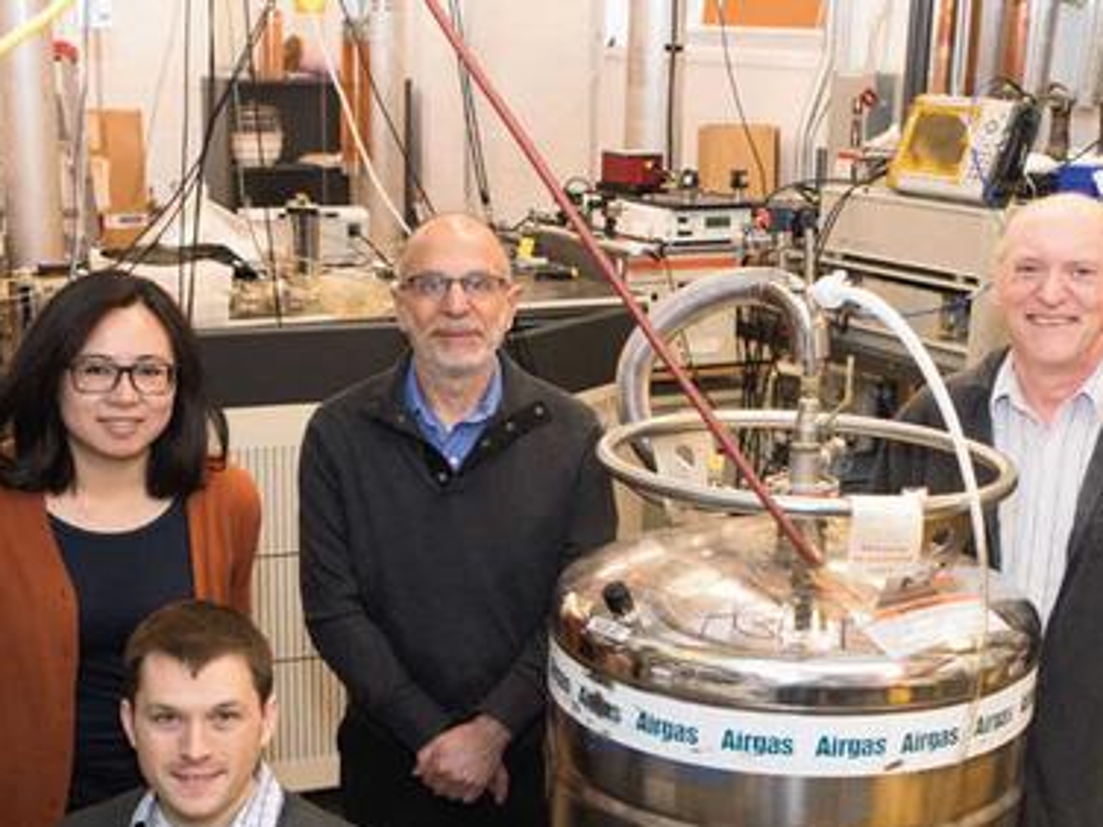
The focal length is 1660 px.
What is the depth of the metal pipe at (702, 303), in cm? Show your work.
Endpoints: (615, 383), (818, 332)
True size ≈ 19.0 cm
Size in the image = √((818 - 615)² + (383 - 332)²) = 209 px
Depth = focal length · true size / size in the image = 1660 · 19.0 / 209 = 150.9 cm
